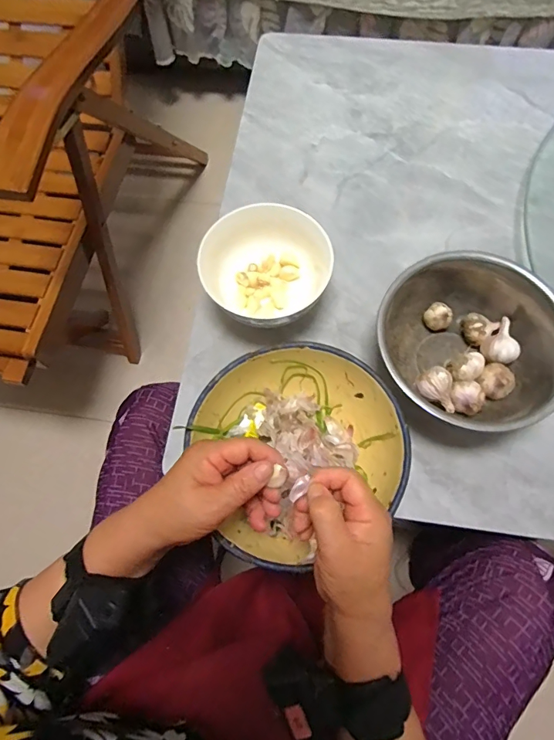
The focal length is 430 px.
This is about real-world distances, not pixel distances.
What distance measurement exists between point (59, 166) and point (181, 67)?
2.090 feet

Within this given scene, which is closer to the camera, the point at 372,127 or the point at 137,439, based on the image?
the point at 137,439

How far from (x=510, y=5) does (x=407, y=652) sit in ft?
4.087

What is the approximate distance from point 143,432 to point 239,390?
0.406 feet

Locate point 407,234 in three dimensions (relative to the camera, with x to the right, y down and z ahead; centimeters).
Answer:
(16.5, -17.1, 54.7)

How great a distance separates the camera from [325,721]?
0.293m

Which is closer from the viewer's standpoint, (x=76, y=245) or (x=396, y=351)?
(x=396, y=351)

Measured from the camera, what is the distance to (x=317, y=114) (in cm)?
62.7

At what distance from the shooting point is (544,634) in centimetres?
38.8

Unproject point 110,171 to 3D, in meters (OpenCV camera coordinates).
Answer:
(-0.310, -0.370, 0.805)

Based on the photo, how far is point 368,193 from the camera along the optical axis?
56.9cm

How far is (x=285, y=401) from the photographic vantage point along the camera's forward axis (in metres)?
0.441

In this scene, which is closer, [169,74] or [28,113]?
[28,113]

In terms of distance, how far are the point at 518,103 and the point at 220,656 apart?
2.598 ft

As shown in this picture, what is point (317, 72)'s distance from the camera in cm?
65.7

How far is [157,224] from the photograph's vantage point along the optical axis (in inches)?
45.32

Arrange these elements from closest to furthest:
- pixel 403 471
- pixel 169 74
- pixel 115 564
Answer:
1. pixel 115 564
2. pixel 403 471
3. pixel 169 74

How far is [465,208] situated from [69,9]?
2.869 ft

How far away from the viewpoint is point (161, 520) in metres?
0.298

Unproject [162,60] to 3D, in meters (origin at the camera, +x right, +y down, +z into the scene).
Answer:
(-0.308, -0.829, 1.159)

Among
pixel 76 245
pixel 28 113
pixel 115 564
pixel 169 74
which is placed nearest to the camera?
pixel 115 564

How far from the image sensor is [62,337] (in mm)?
961

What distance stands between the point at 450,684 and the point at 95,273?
905 mm
